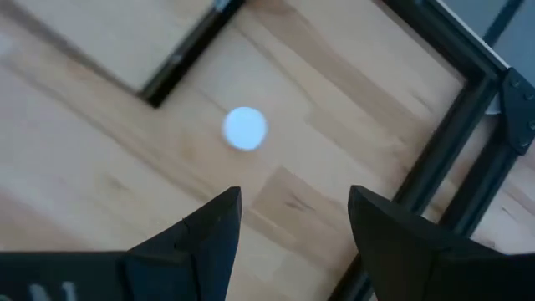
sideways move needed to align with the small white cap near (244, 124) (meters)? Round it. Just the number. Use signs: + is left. 0.03
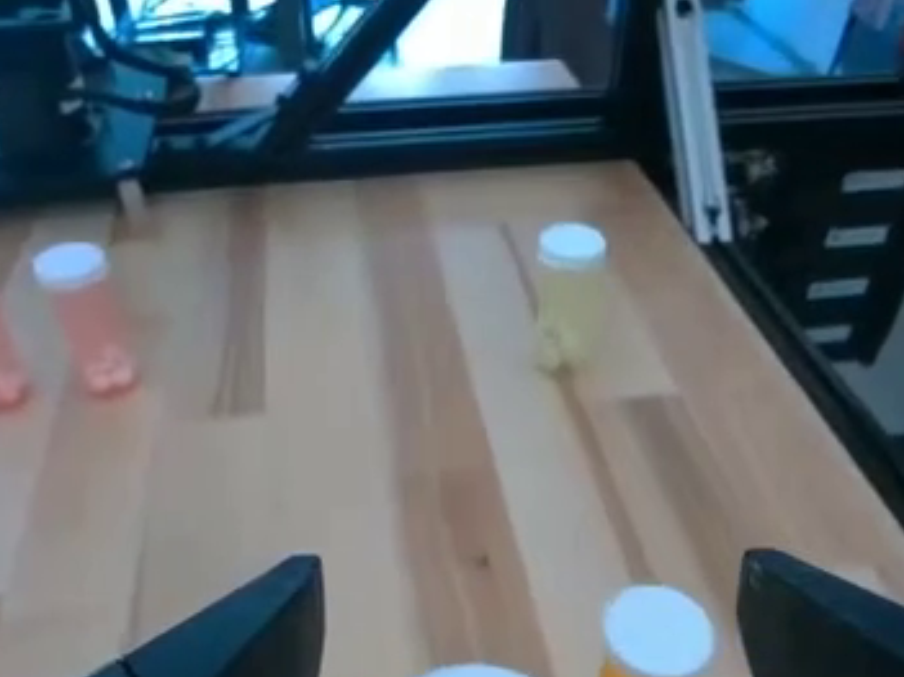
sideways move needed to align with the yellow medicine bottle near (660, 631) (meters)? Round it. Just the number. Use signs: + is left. -0.04
